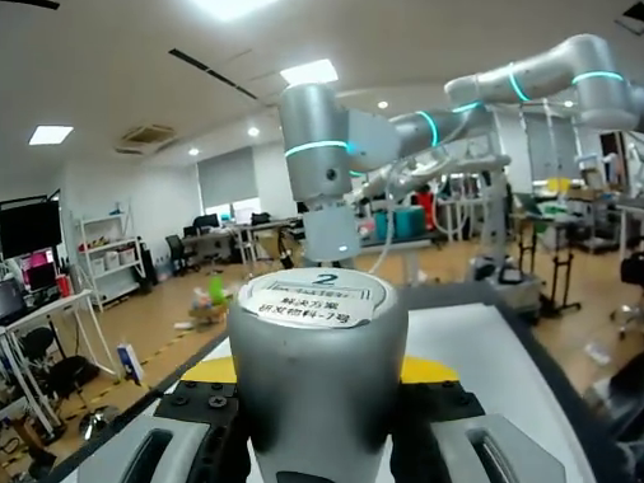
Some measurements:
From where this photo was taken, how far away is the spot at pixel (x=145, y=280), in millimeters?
4181 millimeters.
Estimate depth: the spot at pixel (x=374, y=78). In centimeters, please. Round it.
313 centimeters.
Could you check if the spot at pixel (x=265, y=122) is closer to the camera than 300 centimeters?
No.
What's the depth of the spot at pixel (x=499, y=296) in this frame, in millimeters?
539 millimeters.
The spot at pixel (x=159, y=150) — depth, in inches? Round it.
165 inches.
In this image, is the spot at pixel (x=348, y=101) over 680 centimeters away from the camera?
No.
